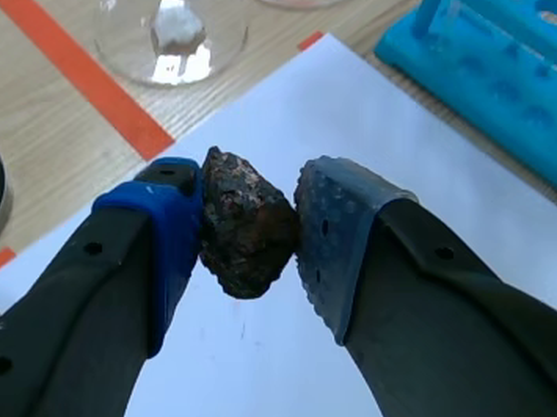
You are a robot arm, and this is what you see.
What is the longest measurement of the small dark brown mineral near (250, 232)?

0.030 m

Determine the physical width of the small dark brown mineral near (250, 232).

0.021 m

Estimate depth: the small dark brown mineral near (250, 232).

0.132 m

